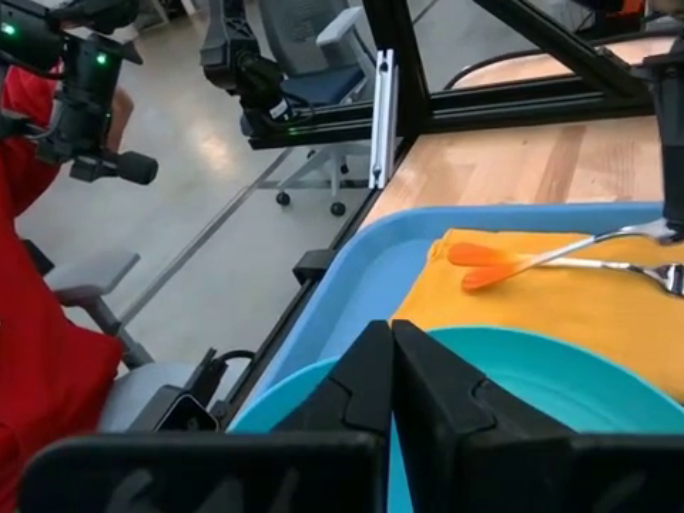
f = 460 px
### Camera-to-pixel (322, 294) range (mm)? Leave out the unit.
372

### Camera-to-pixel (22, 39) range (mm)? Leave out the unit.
408

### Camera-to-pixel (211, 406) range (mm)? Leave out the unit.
335

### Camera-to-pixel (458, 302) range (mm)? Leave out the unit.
327

